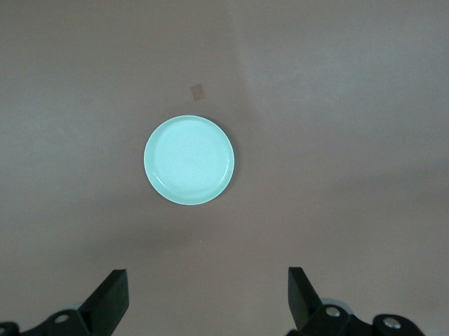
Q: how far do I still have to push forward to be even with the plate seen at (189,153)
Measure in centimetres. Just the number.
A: 41.0
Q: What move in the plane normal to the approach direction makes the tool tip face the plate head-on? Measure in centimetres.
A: 6.7 left; 6.3 up
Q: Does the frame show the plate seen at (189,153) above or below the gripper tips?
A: above
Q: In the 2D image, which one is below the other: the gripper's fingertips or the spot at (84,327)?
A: the spot at (84,327)
